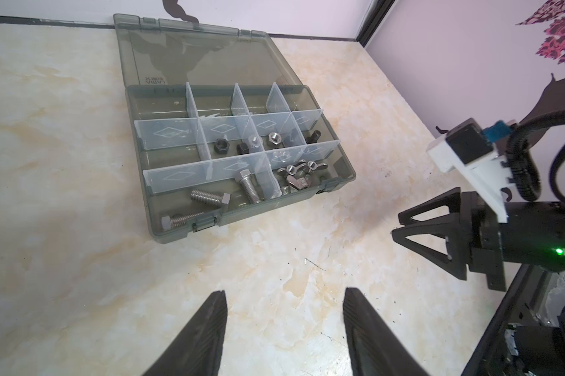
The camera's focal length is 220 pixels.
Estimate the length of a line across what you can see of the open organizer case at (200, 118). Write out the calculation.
Physical span: about 30.0 cm
Opposite edges: (133, 130), (314, 98)
Span in pixels = sqrt((314 - 133)^2 + (130 - 98)^2) = 184 px
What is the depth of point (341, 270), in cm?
32.8
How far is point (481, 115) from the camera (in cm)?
57.6
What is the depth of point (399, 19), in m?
0.674
